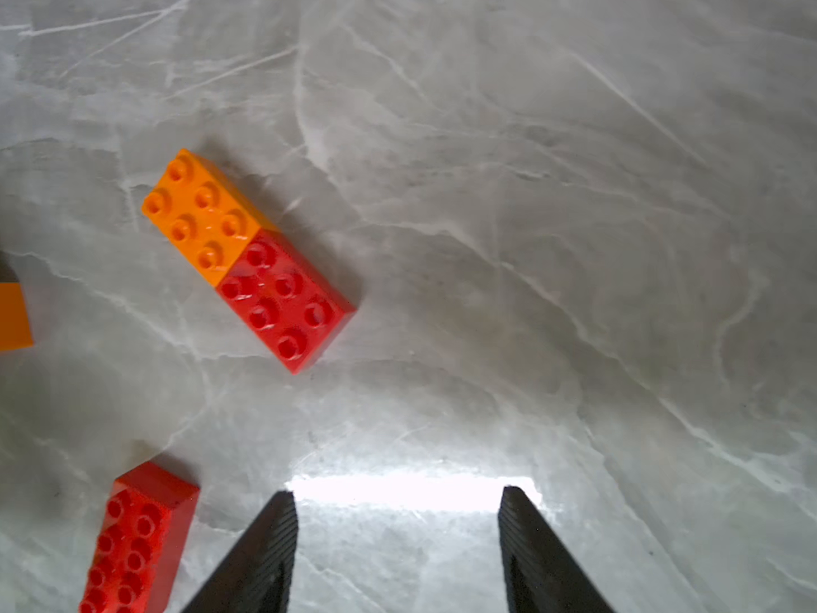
(1) Check whether the width of the small orange plastic brick at pixel 198,207 is under 6 cm.
Solution: Yes.
